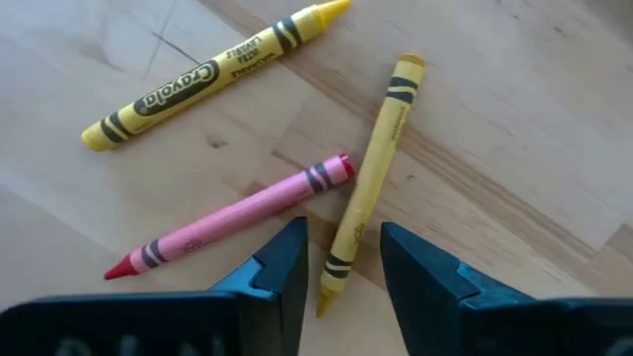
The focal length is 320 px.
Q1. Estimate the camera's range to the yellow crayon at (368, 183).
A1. 104 millimeters

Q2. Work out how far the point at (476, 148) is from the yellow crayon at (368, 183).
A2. 38 millimeters

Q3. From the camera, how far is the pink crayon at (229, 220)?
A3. 103 millimeters

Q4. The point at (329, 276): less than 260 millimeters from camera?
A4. yep

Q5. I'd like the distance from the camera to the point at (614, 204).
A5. 111 millimeters

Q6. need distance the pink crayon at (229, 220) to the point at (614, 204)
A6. 131 millimeters

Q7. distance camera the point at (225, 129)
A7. 102 millimeters

